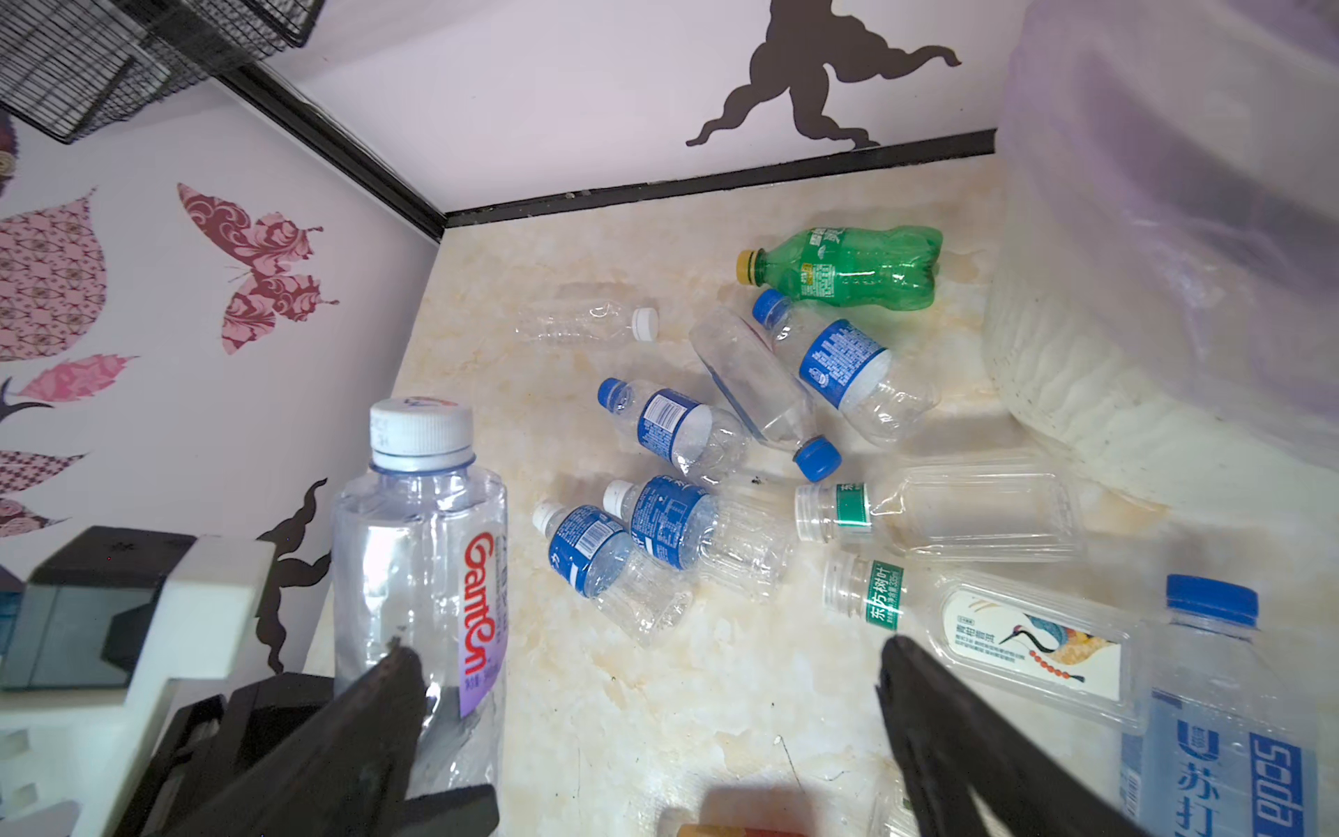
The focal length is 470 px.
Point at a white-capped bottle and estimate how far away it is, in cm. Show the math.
Location: (420, 579)
Edge pixels: (419, 397), (422, 795)
Apparent size = sqrt((422 - 419)^2 + (795 - 397)^2) = 398 px
Real size: about 13.3 cm
Depth = focal length * real size / apparent size = 470 * 13.3 / 398 = 15.7 cm
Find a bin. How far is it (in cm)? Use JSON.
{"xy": [1072, 405], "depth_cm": 25.2}
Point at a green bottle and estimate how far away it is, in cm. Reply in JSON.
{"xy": [855, 267], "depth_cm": 36.8}
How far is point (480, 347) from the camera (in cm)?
61.4
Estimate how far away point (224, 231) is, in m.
0.548
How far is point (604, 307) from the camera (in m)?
0.541
